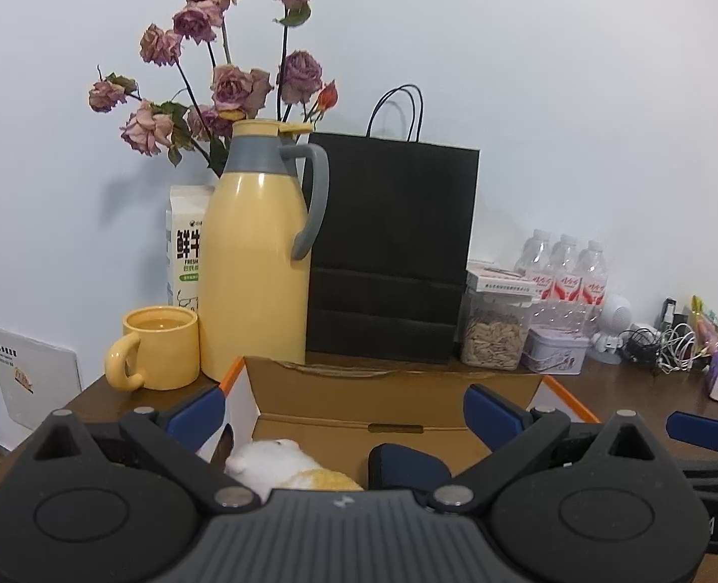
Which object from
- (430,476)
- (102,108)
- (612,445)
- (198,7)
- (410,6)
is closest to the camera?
(612,445)

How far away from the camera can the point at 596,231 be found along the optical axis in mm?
636

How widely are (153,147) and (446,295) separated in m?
0.460

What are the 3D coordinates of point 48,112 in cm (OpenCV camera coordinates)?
(-72.7, -42.9, 58.0)

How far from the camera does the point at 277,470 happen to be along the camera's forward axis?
0.228 m

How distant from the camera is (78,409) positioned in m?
0.309

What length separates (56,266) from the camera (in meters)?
0.664

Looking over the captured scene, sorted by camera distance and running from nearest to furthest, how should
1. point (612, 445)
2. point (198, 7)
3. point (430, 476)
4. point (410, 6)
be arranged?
point (612, 445) < point (430, 476) < point (198, 7) < point (410, 6)

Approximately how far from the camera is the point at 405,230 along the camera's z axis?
0.535 meters

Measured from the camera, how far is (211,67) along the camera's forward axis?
0.574m

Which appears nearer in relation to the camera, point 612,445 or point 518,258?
point 612,445

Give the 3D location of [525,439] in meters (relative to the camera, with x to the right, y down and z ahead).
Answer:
(0.041, 0.036, 0.080)

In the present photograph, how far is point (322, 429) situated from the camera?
0.362 m

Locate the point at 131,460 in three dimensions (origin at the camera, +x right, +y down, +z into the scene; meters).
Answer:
(-0.059, 0.044, 0.077)

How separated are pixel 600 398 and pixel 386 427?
0.354 meters

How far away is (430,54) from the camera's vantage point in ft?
1.866

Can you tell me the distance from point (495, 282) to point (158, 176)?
62.4cm

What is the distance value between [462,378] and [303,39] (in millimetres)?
613

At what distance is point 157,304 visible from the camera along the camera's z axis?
68.0 centimetres

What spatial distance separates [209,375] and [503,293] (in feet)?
1.340

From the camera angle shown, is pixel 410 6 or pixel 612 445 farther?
pixel 410 6

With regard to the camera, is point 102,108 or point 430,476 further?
point 102,108

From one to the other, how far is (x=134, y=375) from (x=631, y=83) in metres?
1.030
